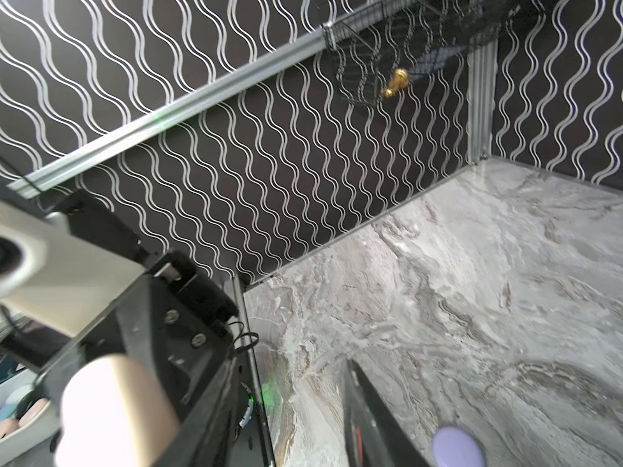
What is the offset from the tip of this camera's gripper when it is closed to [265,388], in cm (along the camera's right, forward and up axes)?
(-6.9, 34.3, -19.5)

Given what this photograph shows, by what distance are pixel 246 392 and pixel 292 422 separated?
0.283 feet

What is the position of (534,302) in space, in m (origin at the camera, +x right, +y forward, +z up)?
(0.326, 0.419, -0.095)

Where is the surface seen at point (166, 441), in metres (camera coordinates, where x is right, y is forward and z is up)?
(-0.038, 0.066, -0.051)

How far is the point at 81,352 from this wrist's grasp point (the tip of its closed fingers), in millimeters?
104

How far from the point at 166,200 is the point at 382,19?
1.801 feet

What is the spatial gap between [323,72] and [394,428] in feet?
1.87

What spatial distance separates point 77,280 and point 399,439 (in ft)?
0.53

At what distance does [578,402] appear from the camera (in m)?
0.33

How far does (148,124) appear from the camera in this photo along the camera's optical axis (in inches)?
16.60

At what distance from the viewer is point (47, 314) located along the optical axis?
0.409 ft

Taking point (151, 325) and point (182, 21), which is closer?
point (151, 325)

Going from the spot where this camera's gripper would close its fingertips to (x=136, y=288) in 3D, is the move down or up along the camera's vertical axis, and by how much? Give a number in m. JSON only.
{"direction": "up", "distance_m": 0.021}

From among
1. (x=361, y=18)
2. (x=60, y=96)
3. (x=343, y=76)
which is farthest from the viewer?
(x=343, y=76)

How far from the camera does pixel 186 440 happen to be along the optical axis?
0.06 m

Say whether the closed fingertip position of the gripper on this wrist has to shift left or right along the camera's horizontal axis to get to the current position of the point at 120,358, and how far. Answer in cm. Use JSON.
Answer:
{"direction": "left", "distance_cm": 5.0}

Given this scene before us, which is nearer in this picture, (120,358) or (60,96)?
(120,358)

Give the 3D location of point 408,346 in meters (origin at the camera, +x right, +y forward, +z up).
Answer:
(0.149, 0.425, -0.163)

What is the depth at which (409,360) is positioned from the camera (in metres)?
0.41

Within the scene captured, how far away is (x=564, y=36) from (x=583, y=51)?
0.138 ft

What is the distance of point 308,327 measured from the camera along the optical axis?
1.635 feet

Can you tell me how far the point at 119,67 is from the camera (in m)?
0.39

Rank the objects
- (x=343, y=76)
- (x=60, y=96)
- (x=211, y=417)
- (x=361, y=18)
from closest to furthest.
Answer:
(x=211, y=417), (x=60, y=96), (x=361, y=18), (x=343, y=76)

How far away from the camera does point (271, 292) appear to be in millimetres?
593

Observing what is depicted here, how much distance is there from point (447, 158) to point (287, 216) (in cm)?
47.7

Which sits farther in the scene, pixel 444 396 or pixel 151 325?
pixel 444 396

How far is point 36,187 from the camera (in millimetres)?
399
